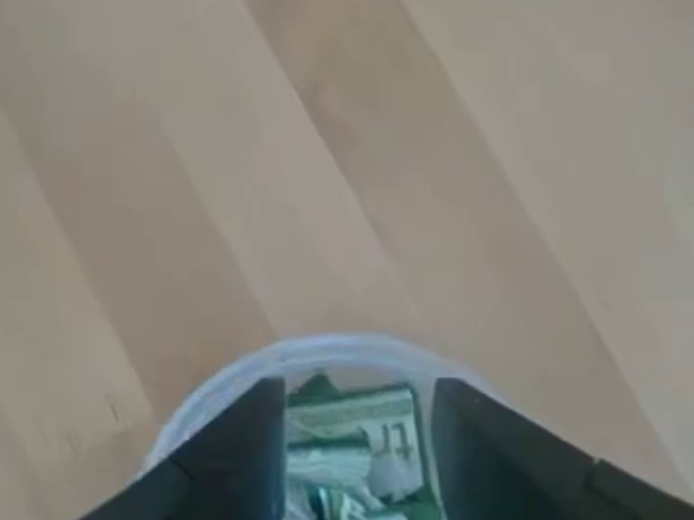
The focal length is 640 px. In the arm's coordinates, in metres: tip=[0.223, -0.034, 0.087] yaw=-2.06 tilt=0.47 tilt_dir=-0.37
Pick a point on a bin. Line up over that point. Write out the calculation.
Bin: pixel (318, 396)
Where the gripper would land: (350, 400)
Offset right in the image ≈ -0.009 m
Offset up in the image ≈ 0.001 m
Image right, in the arm's axes = (cos(yaw), sin(yaw)) = (cos(-2.06), sin(-2.06)) = (-0.470, -0.883)
Image up, in the arm's axes = (-sin(yaw), cos(yaw)) = (0.883, -0.470)
Move = offset right * image right + offset up * image up = -0.009 * (-0.470, -0.883) + 0.001 * (0.883, -0.470) = (0.005, 0.007) m
New position = tip + move = (0.223, -0.034) + (0.005, 0.007) = (0.228, -0.027) m
Distance to move = sqrt(0.005^2 + 0.007^2) = 0.009 m
Lined up before moving (within 0.02 m)? 0.009 < 0.02, so yes
